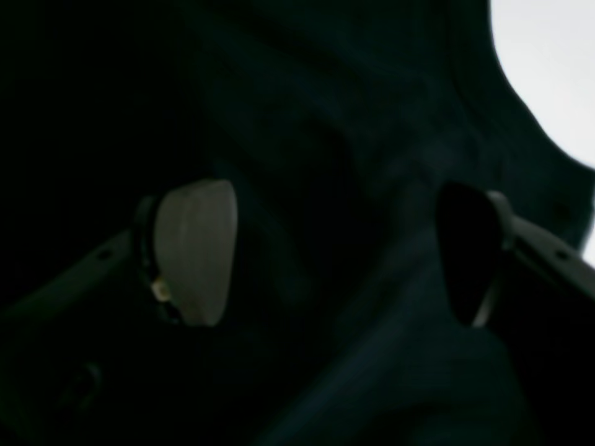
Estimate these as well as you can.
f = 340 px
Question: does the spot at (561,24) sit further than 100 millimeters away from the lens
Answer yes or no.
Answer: yes

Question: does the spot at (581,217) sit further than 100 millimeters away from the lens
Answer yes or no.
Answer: yes

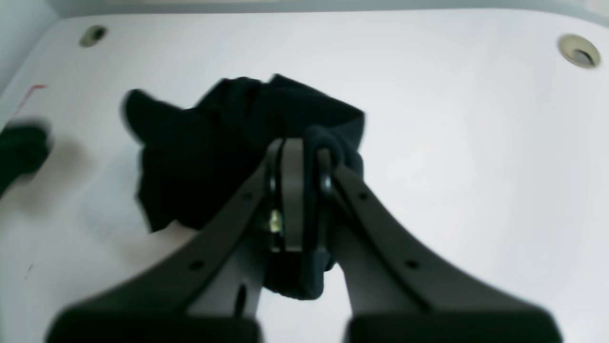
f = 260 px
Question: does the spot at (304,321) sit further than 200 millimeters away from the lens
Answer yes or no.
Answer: yes

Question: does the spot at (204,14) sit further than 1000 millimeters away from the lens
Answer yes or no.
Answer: no

